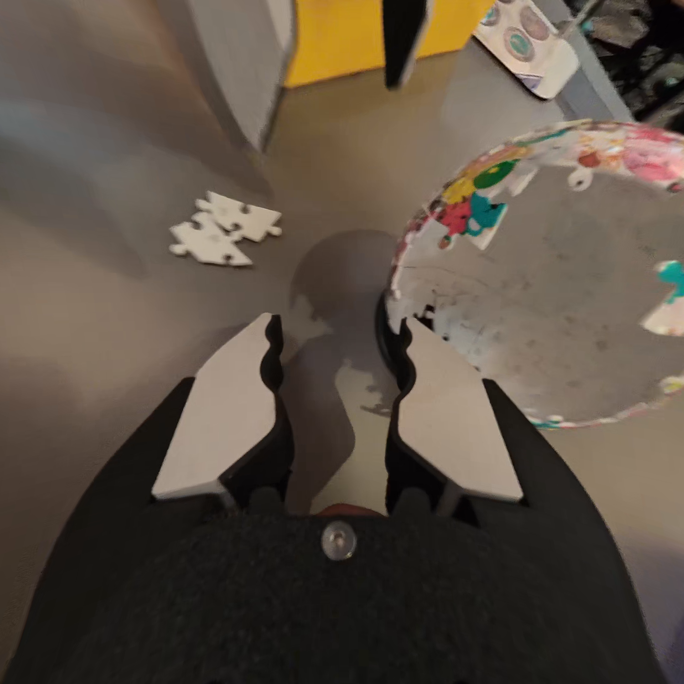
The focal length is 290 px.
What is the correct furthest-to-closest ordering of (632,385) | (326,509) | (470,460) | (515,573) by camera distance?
(326,509) > (632,385) > (470,460) > (515,573)

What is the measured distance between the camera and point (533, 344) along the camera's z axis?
0.103 metres

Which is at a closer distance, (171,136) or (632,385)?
(632,385)

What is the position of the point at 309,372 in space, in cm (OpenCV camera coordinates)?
(-1.9, 1.7, 16.4)

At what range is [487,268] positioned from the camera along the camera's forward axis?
0.101 m

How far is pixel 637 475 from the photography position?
236 millimetres

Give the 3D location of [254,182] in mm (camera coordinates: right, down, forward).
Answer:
(-55, -102, 183)

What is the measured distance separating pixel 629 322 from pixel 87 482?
0.203 meters

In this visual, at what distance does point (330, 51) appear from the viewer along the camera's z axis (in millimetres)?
204

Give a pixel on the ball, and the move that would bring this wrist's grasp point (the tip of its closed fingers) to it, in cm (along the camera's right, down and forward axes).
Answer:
(537, 296), offset (6.6, -0.5, -4.7)

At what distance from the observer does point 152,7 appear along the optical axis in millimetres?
189

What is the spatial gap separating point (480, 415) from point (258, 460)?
5.8 cm

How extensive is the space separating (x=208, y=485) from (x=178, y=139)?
20.1 centimetres

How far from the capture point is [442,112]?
0.269 meters

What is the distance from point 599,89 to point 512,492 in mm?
620

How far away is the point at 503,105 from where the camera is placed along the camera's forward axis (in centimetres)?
31.0

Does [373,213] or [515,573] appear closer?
[515,573]

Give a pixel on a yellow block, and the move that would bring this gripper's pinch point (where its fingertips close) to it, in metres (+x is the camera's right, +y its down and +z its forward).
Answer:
(333, 40), offset (-0.006, -0.196, 0.054)

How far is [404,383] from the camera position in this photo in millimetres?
105
